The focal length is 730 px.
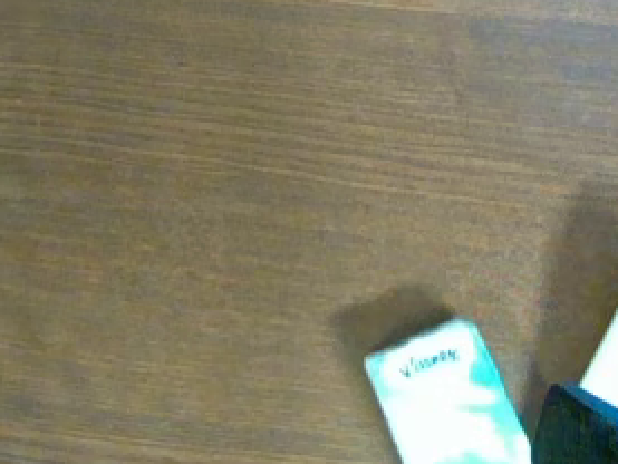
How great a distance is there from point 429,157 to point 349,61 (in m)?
0.068

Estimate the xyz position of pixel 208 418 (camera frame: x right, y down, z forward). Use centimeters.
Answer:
(-5.2, 9.4, 37.3)

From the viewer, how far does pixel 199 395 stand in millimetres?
374

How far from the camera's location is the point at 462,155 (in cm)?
40.4

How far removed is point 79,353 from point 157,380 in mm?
43

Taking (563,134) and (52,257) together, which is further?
(563,134)

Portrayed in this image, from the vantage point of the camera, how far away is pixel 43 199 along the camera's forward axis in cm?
38.0

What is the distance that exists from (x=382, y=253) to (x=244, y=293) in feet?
0.247

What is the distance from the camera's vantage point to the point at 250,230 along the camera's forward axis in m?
0.388

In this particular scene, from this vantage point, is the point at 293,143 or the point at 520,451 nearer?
the point at 520,451

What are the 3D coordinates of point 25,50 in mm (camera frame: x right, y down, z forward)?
(-163, -104, 391)

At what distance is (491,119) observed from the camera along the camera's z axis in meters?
0.408

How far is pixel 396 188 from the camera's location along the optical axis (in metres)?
0.399

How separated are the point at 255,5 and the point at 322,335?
0.187m

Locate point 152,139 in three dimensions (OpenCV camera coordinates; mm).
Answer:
(-86, -51, 390)

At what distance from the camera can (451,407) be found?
1.166 ft

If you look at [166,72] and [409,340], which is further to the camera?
[166,72]

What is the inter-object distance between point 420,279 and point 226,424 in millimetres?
124

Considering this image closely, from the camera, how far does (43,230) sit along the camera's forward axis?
0.378m

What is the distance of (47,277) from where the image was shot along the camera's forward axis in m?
0.375

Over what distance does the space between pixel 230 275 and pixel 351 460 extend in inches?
4.29
